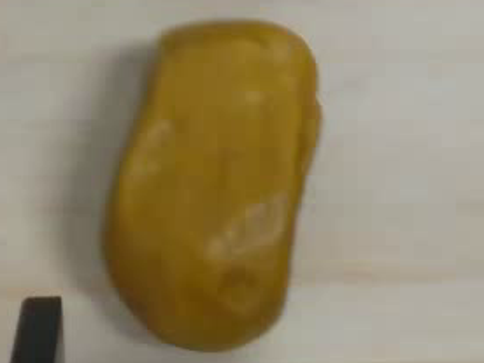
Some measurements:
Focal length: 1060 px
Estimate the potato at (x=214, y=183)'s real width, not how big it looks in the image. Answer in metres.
0.05 m.

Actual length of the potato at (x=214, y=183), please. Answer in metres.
0.09 m.

